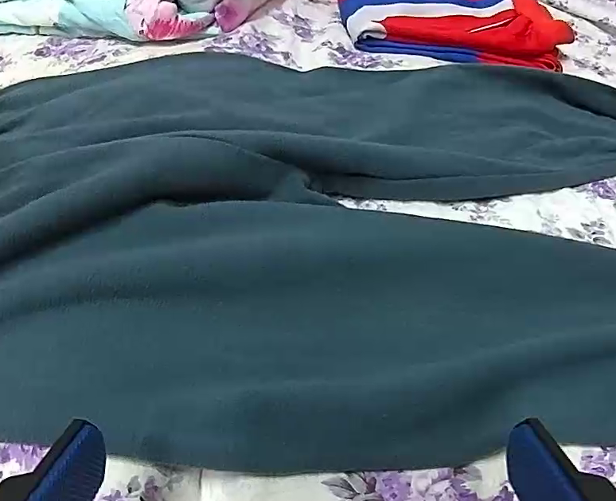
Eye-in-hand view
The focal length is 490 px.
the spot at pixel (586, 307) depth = 200 mm
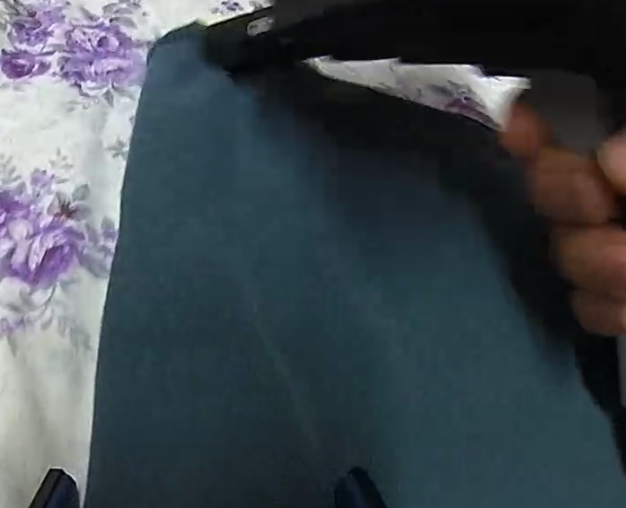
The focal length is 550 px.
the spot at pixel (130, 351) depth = 114 mm
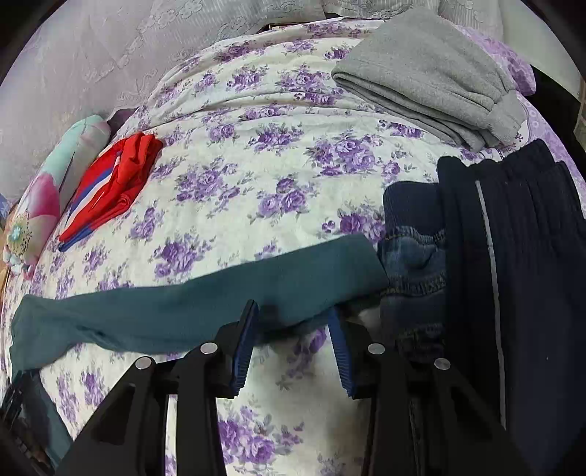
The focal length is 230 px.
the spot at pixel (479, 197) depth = 85 mm
